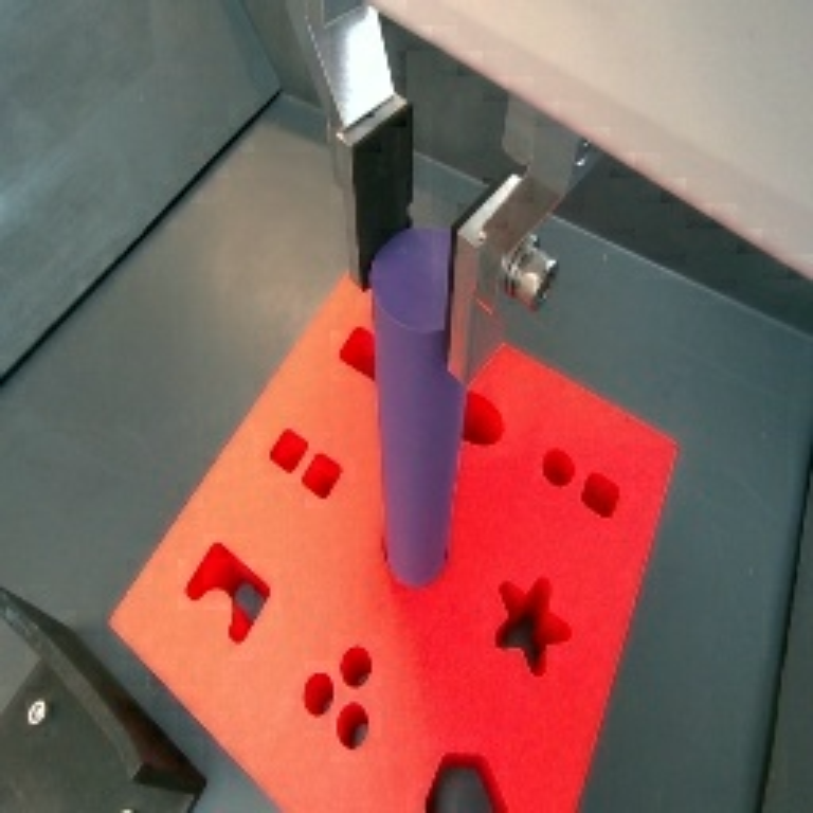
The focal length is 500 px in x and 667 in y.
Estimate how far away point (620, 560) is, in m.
0.255
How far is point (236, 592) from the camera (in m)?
0.304
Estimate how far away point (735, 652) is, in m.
0.280
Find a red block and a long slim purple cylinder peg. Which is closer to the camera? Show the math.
Red block: at (271, 608), depth ~ 25.3 cm
Long slim purple cylinder peg: at (420, 398), depth ~ 15.4 cm
Compare the depths: 15.4 < 25.3
Answer: long slim purple cylinder peg
